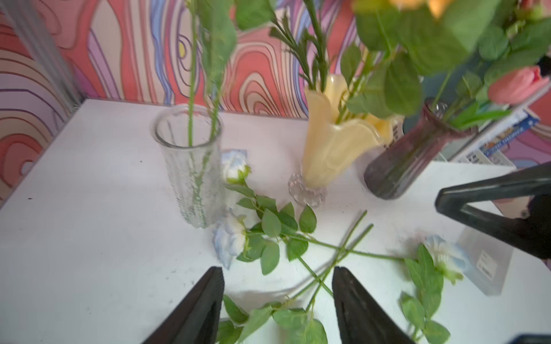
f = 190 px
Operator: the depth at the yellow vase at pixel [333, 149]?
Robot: 289 mm.
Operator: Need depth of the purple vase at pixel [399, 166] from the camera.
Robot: 429 mm.
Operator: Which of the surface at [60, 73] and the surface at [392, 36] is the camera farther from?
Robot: The surface at [60, 73].
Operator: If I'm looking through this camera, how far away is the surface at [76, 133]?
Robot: 415 mm.
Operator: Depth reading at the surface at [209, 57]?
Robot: 158 mm.
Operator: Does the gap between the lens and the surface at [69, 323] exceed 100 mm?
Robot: Yes.
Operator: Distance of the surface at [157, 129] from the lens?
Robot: 218 mm.
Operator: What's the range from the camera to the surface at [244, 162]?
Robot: 389 mm.
